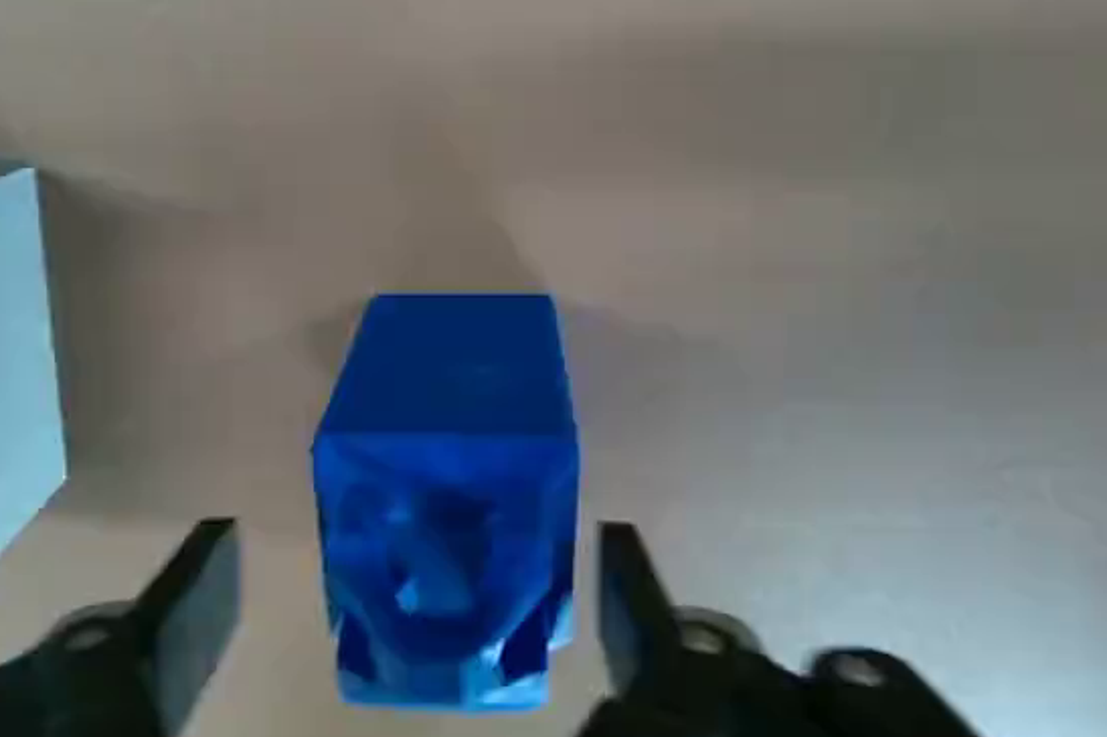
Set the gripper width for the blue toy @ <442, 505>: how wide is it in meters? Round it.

Just about 0.04 metres.

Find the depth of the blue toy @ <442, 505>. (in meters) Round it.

Its depth is about 0.12 metres.

